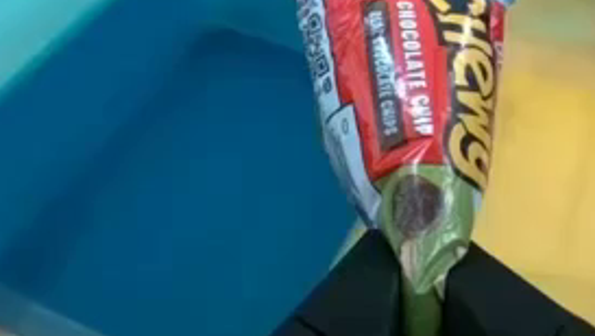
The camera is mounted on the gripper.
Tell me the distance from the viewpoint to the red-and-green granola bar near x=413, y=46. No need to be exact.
0.10 metres
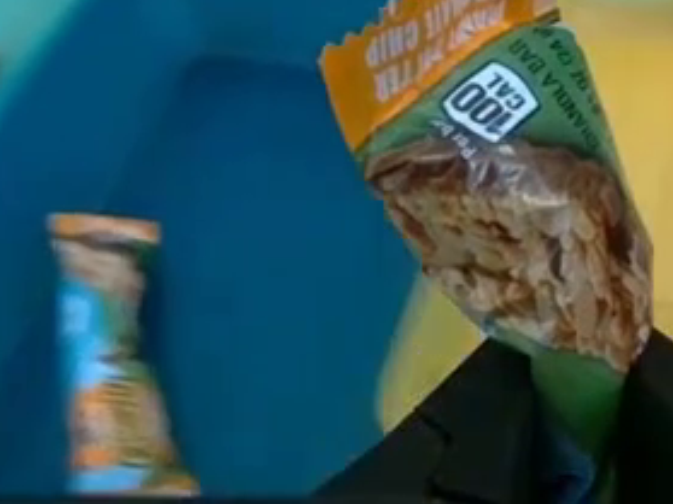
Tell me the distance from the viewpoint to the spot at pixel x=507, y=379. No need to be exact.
0.08 metres
